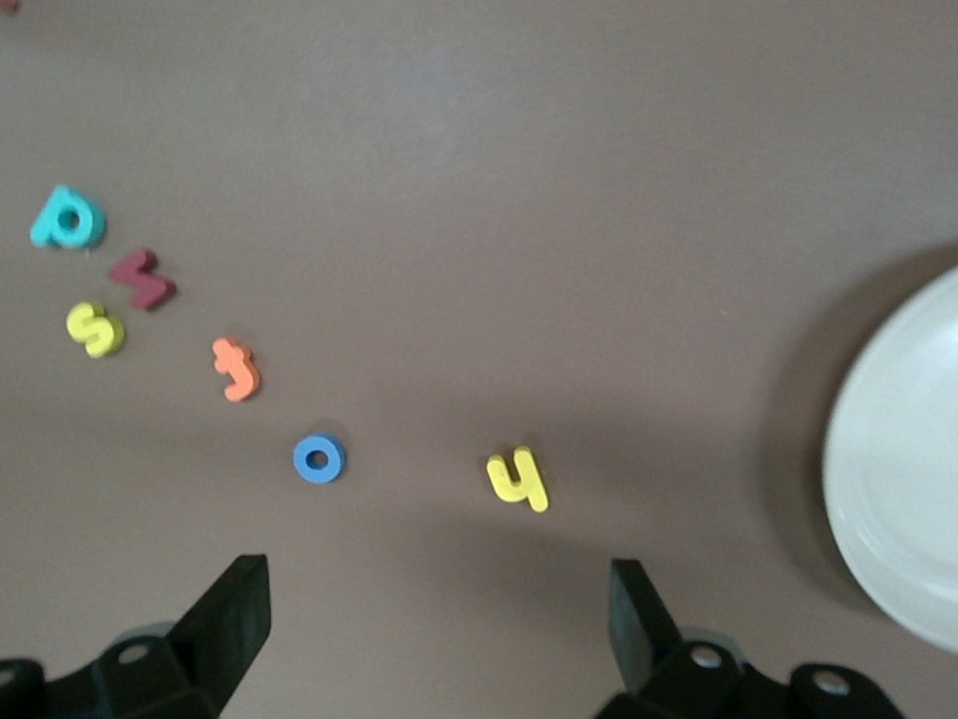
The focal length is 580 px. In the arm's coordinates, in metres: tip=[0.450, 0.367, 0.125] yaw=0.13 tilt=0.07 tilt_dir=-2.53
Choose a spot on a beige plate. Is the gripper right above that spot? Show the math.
Beige plate: pixel (904, 466)
Where the gripper would land: (475, 440)
Offset right in the image ≈ 0.210 m
Offset up in the image ≈ -0.011 m
Image right, in the arm's axes = (cos(yaw), sin(yaw)) = (cos(0.13), sin(0.13)) = (0.992, 0.130)
Image up, in the arm's axes = (-sin(yaw), cos(yaw)) = (-0.130, 0.992)
Move = offset right · image right + offset up · image up = 0.210 · (0.992, 0.130) + (-0.011) · (-0.130, 0.992) = (0.210, 0.016) m
Target = tip + move = (0.450, 0.367) + (0.210, 0.016) = (0.660, 0.383) m
Distance to move = √(0.210² + 0.016²) = 0.211 m
Lined up (within 0.02 m)? 0.211 ≥ 0.02, so no
